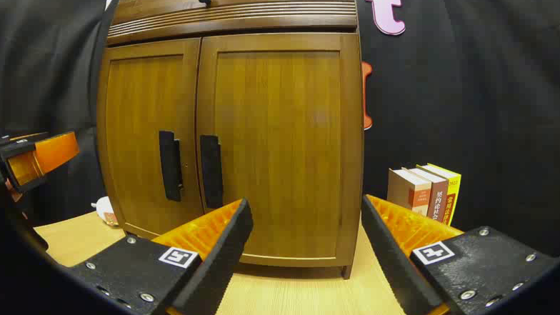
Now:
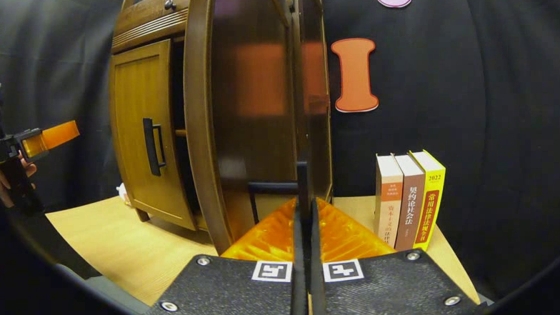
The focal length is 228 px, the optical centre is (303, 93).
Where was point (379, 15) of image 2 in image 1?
[377, 40]
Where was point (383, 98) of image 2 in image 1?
[376, 119]
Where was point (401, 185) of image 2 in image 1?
[429, 191]
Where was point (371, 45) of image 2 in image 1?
[368, 68]
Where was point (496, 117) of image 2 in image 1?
[475, 136]
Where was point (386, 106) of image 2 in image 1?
[379, 125]
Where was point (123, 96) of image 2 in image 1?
[121, 99]
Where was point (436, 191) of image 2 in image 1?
[453, 194]
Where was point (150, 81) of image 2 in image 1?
[165, 83]
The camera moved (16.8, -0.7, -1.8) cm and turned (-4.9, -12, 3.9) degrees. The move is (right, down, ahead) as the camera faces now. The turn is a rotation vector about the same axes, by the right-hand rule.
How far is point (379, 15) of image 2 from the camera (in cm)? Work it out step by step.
In image 1: (377, 40)
Lens distortion: too large to triangulate
Depth by eye ≈ 79.9 cm
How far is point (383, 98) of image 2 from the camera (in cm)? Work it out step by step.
In image 1: (376, 119)
Lens distortion: small
Without the rotation = (376, 119) rotated by (4.9, 12, -3.9) degrees = (434, 94)
Parallax in x = 434 − 383 = 51 px
Pixels from centre = 434 − 303 = 131 px
Depth = (focal length × move right − pixels from centre × move ahead) ÷ parallax = (228 × 16.8 − 131 × (-1.8)) ÷ 51 = (3830.4 − (-235.8)) ÷ 51 = 4066.2 ÷ 51 = 79.7 cm
